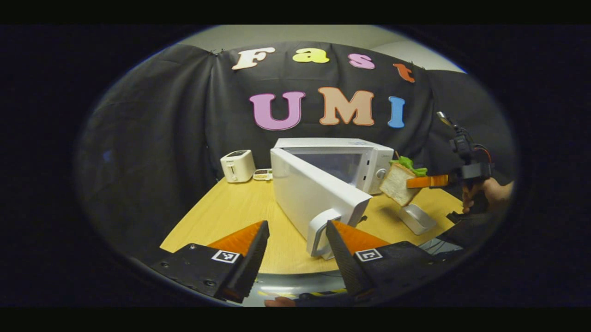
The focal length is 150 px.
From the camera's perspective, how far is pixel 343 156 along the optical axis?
21.75 inches

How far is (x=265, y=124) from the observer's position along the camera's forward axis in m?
0.778

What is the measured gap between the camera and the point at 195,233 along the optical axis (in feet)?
1.083

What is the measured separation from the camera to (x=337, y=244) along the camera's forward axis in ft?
0.332

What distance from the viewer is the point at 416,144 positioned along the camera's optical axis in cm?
73.1

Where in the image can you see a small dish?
[262,174]

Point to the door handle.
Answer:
[321,228]

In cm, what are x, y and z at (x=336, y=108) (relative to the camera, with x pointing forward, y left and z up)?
(75.4, -23.1, 39.3)

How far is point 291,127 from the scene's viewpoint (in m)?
0.796

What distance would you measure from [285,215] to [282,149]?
0.239 metres

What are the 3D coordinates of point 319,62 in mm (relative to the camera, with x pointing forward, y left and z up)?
(629, -138, 699)

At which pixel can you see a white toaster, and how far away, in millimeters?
(237,164), 649 millimeters

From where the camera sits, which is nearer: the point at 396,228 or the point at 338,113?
the point at 396,228

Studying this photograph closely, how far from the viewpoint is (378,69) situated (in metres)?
0.638

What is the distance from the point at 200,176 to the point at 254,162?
35.5 centimetres

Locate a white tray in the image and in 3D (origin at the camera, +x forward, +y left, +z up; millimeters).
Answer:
(415, 219), at (286, -332, -158)

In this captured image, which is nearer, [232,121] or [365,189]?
[365,189]

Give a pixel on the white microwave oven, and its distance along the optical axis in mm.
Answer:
[364, 154], 472 mm

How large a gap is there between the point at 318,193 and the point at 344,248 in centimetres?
13.6

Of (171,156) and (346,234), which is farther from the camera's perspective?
(171,156)

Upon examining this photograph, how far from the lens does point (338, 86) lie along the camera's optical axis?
70.3cm

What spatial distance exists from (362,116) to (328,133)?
0.250 m
